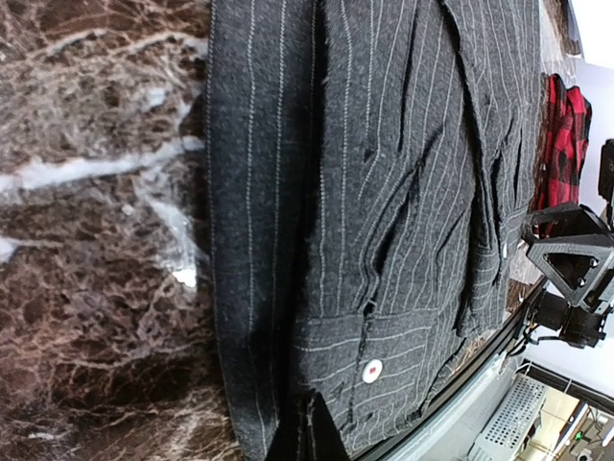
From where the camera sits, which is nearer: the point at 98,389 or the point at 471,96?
the point at 98,389

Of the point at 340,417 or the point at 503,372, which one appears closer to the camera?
the point at 340,417

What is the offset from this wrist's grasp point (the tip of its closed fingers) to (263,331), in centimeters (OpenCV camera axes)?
(-1.4, -2.2, 1.0)

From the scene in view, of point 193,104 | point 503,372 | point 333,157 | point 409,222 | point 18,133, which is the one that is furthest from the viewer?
point 503,372

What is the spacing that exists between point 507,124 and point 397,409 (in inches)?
7.44

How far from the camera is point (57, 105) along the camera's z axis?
55mm

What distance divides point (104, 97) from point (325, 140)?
61 millimetres

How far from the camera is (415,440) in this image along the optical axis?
257 mm

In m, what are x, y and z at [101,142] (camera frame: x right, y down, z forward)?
(-0.045, -0.020, 0.064)

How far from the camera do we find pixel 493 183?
178 millimetres

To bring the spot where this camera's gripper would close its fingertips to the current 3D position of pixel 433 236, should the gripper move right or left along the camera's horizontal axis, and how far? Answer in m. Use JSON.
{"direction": "right", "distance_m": 0.060}

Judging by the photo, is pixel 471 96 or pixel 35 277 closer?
pixel 35 277

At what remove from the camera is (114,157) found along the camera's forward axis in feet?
0.220

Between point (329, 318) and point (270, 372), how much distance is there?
0.094 feet

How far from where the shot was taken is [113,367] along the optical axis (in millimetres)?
78

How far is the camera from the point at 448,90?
0.126 m

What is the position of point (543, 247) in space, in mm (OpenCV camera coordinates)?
(200, 13, 217)

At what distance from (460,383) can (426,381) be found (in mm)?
154

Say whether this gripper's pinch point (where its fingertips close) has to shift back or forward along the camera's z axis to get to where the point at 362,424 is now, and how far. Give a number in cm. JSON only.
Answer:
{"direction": "forward", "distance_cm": 5.7}

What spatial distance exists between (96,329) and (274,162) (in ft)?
0.220

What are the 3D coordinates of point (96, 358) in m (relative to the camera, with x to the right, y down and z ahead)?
(-0.056, 0.035, 0.074)

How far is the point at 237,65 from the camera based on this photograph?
0.076 meters

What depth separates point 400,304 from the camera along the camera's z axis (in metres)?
0.139

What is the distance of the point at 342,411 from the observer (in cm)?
12.9

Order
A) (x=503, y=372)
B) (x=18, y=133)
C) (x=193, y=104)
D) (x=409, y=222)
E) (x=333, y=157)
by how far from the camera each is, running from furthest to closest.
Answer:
(x=503, y=372), (x=409, y=222), (x=333, y=157), (x=193, y=104), (x=18, y=133)

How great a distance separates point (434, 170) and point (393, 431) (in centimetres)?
17.0

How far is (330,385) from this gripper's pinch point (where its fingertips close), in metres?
0.022
